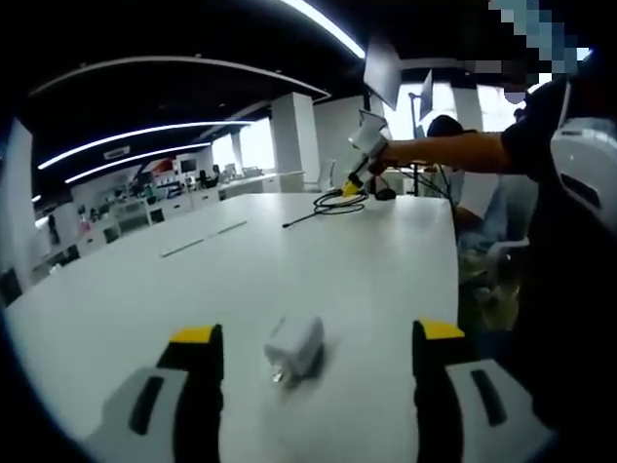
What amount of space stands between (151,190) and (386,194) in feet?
19.731

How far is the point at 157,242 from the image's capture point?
56.0 centimetres

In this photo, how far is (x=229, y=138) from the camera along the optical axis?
20.481 feet

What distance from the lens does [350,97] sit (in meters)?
4.515

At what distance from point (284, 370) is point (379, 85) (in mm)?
1049

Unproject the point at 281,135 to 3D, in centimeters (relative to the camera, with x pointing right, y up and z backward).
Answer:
(-66.2, 227.9, -452.1)

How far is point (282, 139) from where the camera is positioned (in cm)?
454.0

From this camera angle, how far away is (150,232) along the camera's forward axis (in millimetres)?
707

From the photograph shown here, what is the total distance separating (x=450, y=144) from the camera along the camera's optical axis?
0.358 meters

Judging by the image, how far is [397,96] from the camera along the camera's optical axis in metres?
1.006

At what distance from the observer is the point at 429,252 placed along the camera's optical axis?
0.995 ft

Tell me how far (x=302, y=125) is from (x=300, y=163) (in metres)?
0.928

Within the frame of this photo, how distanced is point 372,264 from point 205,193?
2.597 metres

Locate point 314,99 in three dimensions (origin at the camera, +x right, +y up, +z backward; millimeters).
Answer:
(137, 3528, -4713)

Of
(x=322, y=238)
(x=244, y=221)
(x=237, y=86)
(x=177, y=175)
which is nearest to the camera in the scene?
(x=322, y=238)

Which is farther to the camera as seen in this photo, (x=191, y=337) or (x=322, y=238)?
(x=322, y=238)

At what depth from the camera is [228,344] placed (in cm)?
18.1

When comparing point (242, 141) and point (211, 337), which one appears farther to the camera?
point (242, 141)

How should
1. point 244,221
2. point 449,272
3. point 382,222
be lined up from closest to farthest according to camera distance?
point 449,272 → point 382,222 → point 244,221

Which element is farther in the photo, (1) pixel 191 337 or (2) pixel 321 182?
(2) pixel 321 182

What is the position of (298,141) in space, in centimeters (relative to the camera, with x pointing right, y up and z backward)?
(-22.6, 200.4, -430.0)

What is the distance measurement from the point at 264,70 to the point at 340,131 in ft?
9.296

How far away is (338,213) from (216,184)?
335.4 centimetres
